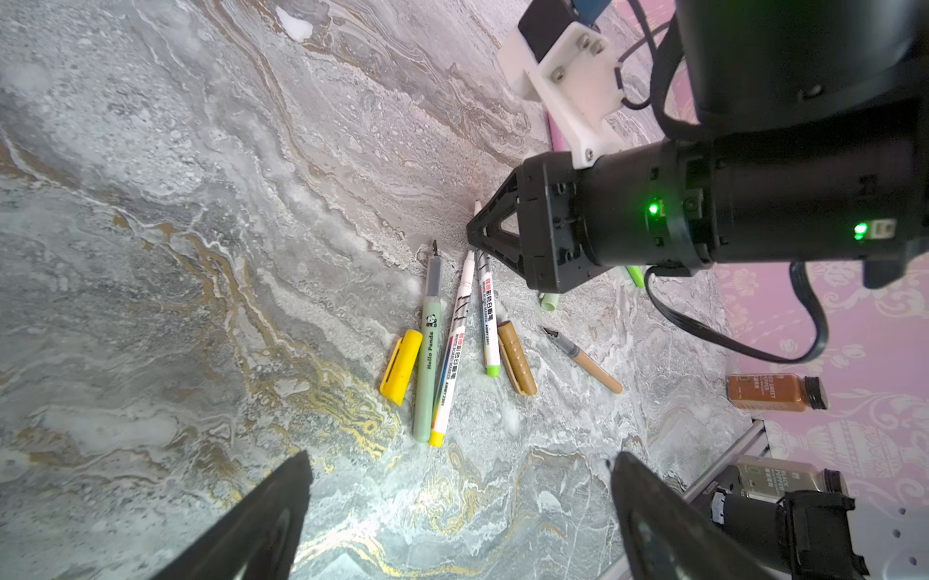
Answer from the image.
> Sweeping across the picture rightward, which of the tan pen at 586,361 or the pale green pen at 427,341 gets touched last? Return JSON.
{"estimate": "the tan pen"}
> Nudge the tan pen at 586,361 a little rightward in the picture: are the pale green pen at 427,341 and the tan pen at 586,361 then further apart or closer together? Return JSON.
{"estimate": "further apart"}
